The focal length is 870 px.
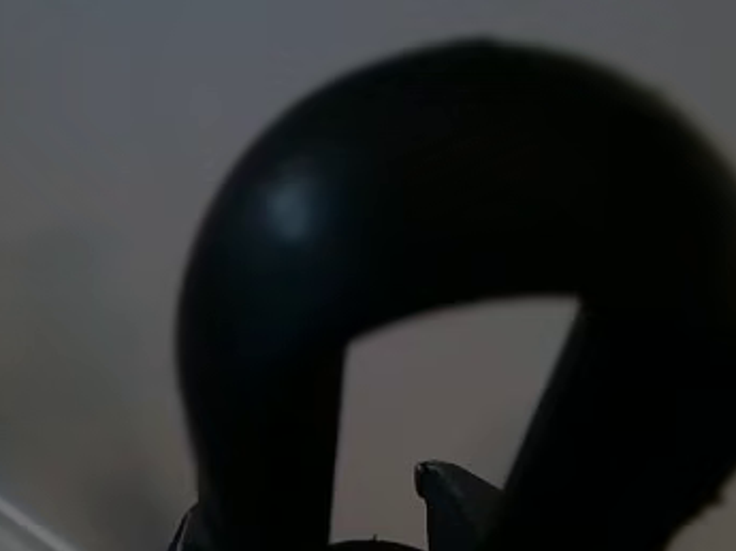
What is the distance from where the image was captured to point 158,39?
1.405ft

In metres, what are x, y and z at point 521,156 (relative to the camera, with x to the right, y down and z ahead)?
(0.007, -0.005, 0.039)

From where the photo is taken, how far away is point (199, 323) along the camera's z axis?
4.1 centimetres

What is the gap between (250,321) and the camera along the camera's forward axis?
0.041 m

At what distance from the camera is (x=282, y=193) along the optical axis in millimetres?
42

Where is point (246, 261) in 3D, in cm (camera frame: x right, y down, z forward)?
(-0.6, -0.1, 4.1)

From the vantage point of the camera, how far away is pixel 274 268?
4.0 cm

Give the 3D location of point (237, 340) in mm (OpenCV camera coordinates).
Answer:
(-6, 3, 41)

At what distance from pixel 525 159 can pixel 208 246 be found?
0.069 feet

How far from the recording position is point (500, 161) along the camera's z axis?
3.9cm

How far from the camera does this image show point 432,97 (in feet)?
0.226

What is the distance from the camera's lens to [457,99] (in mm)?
66

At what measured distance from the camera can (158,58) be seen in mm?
436
